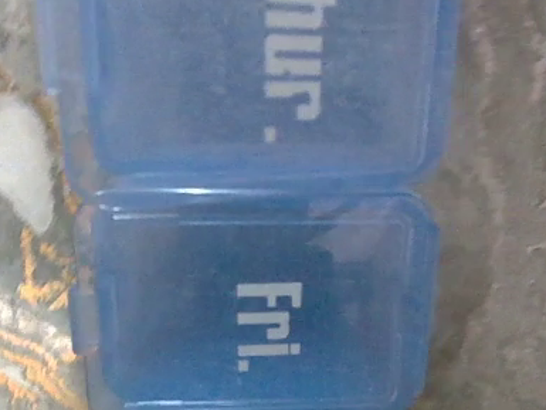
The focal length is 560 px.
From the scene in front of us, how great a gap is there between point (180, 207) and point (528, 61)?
0.053 meters

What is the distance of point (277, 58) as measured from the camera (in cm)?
6.5

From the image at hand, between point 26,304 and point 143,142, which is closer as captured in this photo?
point 143,142

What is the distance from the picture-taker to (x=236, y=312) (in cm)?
6.7

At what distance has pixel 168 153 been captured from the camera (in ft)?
0.214

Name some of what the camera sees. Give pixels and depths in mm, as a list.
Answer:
- pillbox (254, 285): 66 mm

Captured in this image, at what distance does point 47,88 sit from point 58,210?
0.062 feet

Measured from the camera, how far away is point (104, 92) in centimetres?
6.5

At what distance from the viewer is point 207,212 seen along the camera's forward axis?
0.065 meters

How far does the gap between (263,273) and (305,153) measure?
1.5cm

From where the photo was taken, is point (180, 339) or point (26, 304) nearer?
point (180, 339)

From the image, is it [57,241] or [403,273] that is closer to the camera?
[403,273]

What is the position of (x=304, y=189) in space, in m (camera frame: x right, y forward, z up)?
(0.004, 0.066, 0.002)

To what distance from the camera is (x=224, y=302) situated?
0.066 meters

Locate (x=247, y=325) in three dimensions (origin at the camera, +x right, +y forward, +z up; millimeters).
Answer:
(-3, 67, -15)

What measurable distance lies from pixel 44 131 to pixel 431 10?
58 mm

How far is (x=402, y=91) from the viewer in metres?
0.066

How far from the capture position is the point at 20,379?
9.3cm
